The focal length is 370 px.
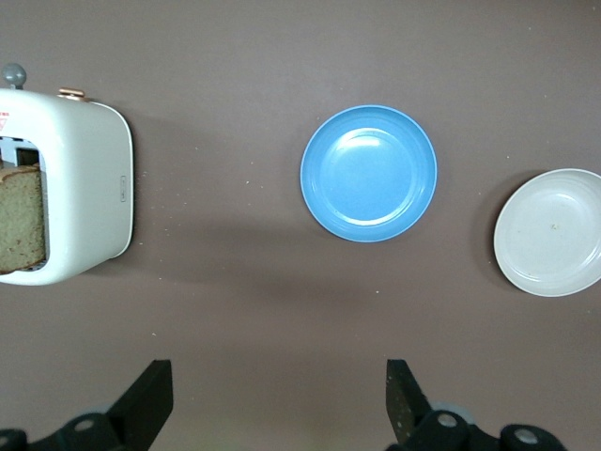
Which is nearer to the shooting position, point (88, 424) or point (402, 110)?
point (88, 424)

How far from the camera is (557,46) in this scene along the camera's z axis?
1.691 feet

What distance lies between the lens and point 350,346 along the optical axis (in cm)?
61.2

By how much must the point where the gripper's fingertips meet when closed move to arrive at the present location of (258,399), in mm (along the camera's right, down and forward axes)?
(-68, 236, 471)

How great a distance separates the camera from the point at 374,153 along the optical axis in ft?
1.771

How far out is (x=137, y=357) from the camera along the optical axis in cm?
62.2

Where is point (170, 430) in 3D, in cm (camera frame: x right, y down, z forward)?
(-24.0, 36.3, 65.1)

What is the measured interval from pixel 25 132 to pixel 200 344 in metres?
0.395

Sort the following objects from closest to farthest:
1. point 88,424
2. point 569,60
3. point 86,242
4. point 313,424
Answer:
point 88,424 < point 86,242 < point 569,60 < point 313,424

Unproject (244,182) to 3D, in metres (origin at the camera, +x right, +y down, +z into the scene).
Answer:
(-0.090, -0.072, 0.559)

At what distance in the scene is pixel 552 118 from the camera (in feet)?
1.755

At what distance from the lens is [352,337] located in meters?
0.609

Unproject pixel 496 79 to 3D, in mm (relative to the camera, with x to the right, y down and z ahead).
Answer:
(281, -219, 525)

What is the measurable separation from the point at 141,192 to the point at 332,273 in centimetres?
32.7

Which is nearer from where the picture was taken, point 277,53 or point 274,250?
point 277,53

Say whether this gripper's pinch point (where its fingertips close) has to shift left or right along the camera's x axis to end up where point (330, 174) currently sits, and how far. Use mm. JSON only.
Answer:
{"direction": "right", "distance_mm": 50}

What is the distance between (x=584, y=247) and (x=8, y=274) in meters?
0.799

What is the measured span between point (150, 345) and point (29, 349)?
212 mm

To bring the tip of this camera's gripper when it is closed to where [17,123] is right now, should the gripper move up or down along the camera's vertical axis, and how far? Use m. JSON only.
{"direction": "up", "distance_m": 0.176}

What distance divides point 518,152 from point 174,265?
563 millimetres

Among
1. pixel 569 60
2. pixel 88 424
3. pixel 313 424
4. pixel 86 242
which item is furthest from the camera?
pixel 313 424

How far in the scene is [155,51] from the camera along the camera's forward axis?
0.522 metres

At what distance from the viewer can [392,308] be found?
597mm

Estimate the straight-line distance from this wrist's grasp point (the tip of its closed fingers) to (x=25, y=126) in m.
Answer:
0.404

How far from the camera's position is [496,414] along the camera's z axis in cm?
63.6

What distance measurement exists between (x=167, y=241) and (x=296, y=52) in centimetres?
34.7

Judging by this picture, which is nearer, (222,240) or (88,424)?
(88,424)
